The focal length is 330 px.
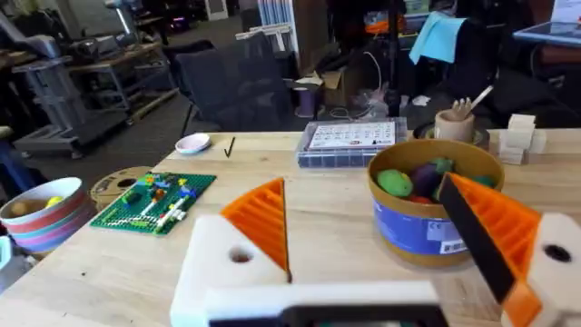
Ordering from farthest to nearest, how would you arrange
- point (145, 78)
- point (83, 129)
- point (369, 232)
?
1. point (145, 78)
2. point (83, 129)
3. point (369, 232)

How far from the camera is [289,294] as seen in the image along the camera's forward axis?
92mm

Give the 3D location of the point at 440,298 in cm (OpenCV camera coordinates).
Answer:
(15.4, 13.3, 33.2)

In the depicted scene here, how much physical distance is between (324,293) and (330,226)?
14.60 inches

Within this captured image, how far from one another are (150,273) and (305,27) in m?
3.453

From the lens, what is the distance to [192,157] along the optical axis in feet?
2.362

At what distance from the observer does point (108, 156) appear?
3052 millimetres

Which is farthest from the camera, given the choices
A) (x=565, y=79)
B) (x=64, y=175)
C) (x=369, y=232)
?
(x=64, y=175)

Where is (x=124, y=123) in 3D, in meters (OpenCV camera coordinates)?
(-1.856, -0.484, 3.757)

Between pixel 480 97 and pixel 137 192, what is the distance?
613 mm

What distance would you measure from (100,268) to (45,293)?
0.223 feet

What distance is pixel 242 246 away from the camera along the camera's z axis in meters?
0.118

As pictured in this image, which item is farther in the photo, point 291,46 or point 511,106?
point 291,46

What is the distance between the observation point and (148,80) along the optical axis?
13.976ft

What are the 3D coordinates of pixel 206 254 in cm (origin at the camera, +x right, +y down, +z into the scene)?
(-2.8, 3.0, 11.4)

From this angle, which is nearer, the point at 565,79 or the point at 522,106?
the point at 565,79

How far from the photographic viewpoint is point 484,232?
131mm

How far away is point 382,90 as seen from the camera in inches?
121.85

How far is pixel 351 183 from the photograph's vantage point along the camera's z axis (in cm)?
53.5

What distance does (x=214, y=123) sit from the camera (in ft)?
4.999

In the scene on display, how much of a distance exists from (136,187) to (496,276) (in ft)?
2.027

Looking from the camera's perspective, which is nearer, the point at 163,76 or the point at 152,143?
the point at 152,143

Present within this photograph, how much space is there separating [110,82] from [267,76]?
113.21 inches
